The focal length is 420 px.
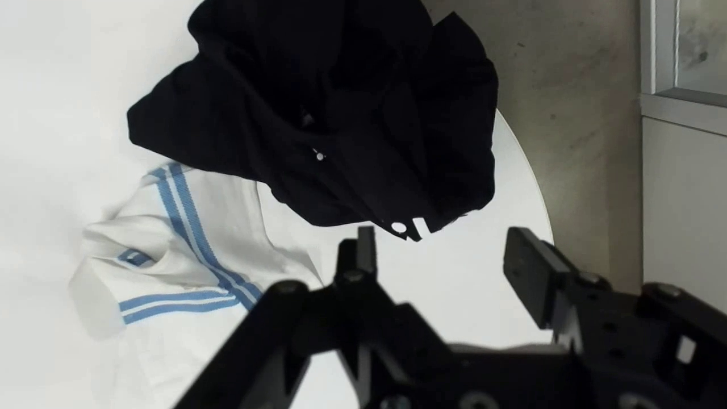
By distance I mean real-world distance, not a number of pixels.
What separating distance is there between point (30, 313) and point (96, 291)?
0.10m

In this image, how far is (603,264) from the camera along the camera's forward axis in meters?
1.33

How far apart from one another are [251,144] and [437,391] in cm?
32.4

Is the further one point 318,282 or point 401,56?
point 318,282

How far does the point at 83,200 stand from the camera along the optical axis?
1.340 ft

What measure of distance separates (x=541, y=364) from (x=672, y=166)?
1.27m

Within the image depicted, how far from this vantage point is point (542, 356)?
3.78 inches

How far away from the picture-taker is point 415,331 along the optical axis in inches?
3.71

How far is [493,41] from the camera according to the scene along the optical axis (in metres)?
1.04

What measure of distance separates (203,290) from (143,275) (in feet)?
0.17

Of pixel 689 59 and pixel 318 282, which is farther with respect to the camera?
pixel 689 59

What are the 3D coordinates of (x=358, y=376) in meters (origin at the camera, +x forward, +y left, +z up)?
(0.110, 0.002, -0.045)

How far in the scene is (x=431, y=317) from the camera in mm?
524

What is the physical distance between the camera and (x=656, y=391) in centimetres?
7.6

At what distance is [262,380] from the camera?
87 mm

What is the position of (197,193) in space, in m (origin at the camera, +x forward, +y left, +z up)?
(0.402, 0.163, 0.012)

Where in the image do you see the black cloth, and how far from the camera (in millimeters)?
(341, 113), 300 millimeters

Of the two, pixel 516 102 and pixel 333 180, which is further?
pixel 516 102
